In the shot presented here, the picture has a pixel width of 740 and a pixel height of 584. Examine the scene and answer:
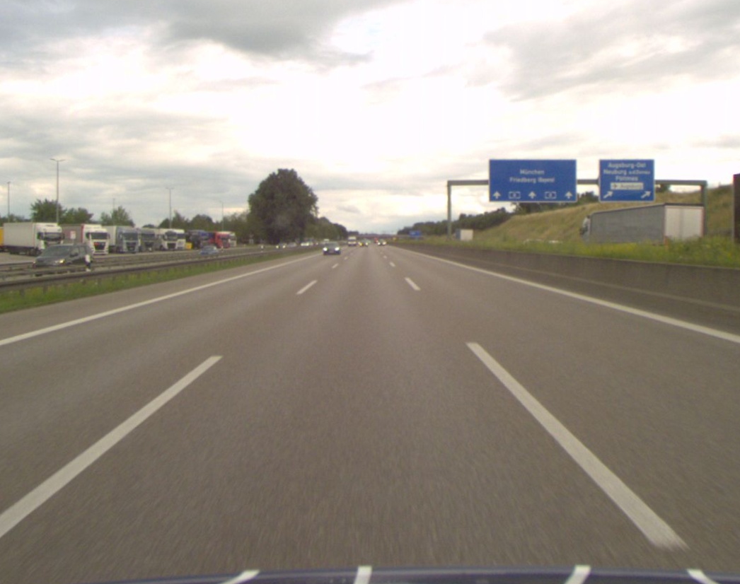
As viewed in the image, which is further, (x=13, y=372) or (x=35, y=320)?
(x=35, y=320)

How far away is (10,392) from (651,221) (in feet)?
142

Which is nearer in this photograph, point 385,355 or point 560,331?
point 385,355

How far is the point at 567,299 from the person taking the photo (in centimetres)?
1607

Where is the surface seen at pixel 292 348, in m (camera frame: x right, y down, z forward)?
(-1.21, 0.84, 10.08)

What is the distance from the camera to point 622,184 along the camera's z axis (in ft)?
209

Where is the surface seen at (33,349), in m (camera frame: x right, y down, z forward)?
(-5.56, 0.92, 10.68)

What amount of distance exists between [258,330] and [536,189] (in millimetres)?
55941

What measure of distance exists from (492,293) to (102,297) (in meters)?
12.3

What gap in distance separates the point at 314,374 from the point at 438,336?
3.19 m

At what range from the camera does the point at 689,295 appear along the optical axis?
1180 cm

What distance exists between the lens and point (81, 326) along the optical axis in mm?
13458

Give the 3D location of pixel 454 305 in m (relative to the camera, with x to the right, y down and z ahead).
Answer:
(2.01, 0.26, 15.56)

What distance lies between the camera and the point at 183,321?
13925 mm

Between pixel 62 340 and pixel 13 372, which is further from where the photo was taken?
pixel 62 340

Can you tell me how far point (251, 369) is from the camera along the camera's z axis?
8.50m

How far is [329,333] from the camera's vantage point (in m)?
11.5

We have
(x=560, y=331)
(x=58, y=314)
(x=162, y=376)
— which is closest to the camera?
(x=162, y=376)

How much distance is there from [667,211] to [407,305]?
31738 mm

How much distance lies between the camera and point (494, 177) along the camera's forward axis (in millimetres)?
63707

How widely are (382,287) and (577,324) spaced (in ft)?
33.7

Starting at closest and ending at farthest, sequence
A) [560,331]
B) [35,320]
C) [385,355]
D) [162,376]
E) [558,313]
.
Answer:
[162,376]
[385,355]
[560,331]
[558,313]
[35,320]

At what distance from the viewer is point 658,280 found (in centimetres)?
1307
